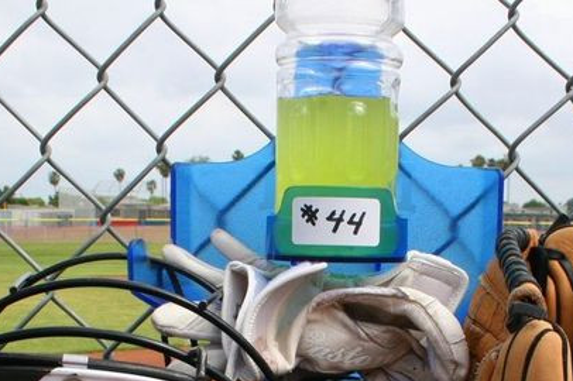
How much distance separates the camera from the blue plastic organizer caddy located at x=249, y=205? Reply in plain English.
Roughly 1.106 metres.
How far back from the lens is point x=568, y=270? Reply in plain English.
I'd estimate 1.036 metres.
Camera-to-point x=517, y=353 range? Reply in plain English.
That's 0.913 metres.
